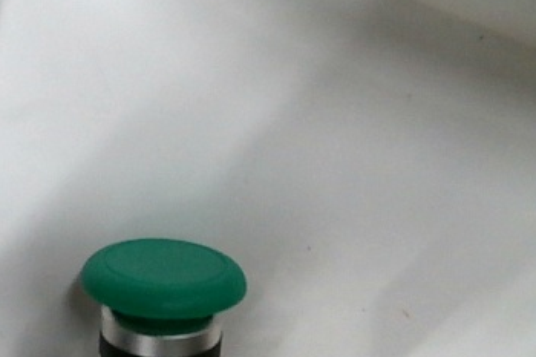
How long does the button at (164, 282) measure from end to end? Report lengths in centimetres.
4.0 cm
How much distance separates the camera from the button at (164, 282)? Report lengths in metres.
0.139 m
